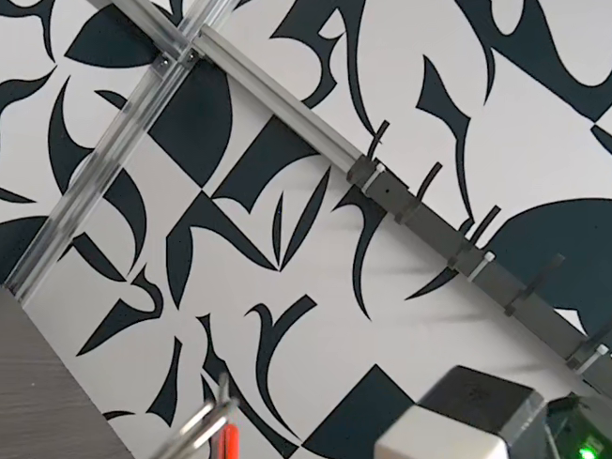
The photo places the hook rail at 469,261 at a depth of 74.0 cm.
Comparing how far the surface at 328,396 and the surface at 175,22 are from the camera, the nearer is the surface at 328,396.
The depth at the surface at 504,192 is 77.7 cm.
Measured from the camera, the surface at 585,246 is 74.3 cm away.
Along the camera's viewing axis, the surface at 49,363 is 79.4 cm out.
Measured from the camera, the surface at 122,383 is 86.5 cm away.
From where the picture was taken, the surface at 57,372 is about 79.2 cm away.
